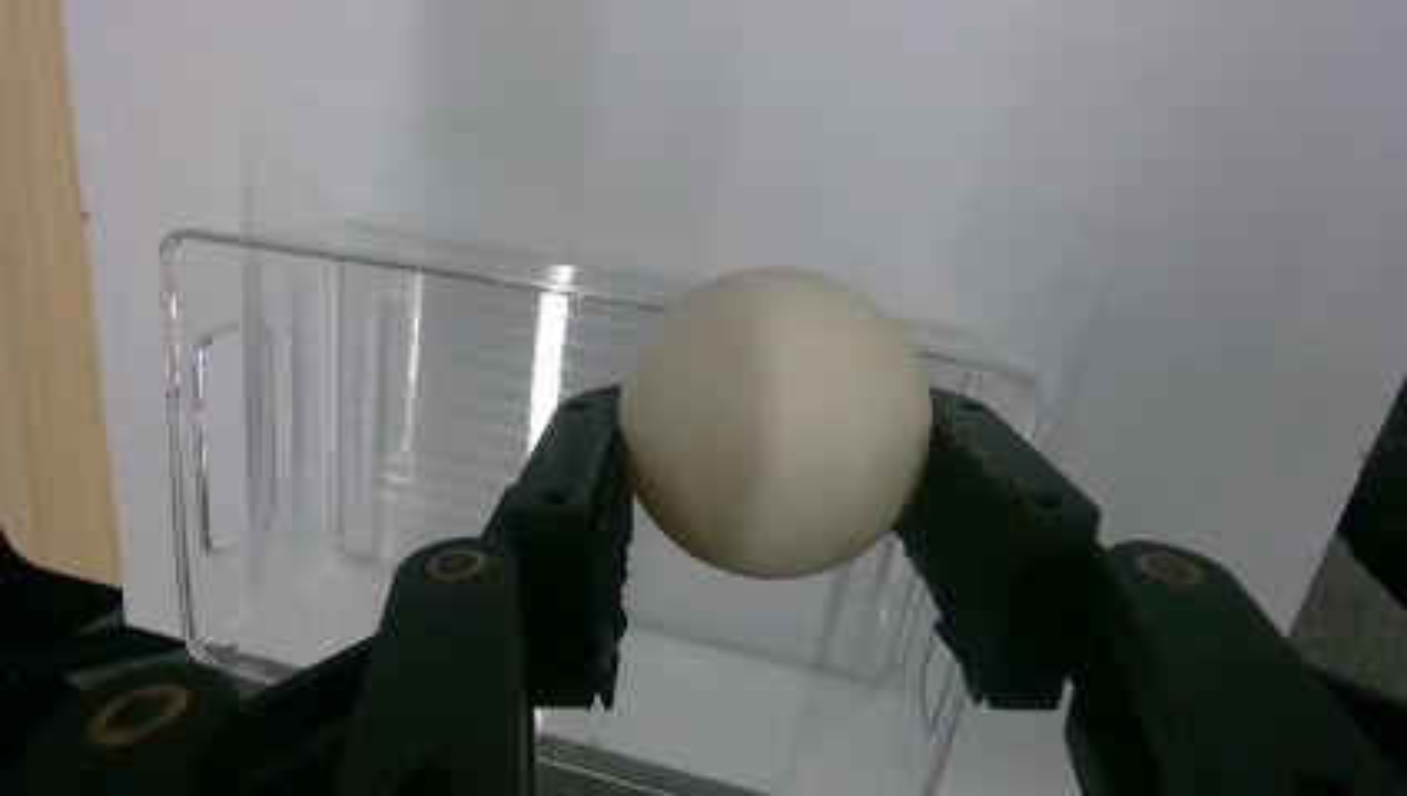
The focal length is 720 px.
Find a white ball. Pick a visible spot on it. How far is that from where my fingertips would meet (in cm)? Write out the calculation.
Where the fingertips would meet: pixel (768, 439), depth ~ 11.2 cm
White ball: pixel (774, 422), depth ~ 7.0 cm
Forward = object depth - fingertip depth = 7.0 - 11.2 = -4.2 cm
Right of the fingertips ~ -0.3 cm
Down from the fingertips ~ -0.4 cm
Straight-line distance = sqrt(forward**2 + right**2 + down**2) = sqrt((-4.2)**2 + (-0.3)**2 + (-0.4)**2) = 4.2 cm
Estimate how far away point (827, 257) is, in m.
0.25
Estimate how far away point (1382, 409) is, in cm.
23.3
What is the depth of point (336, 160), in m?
0.27
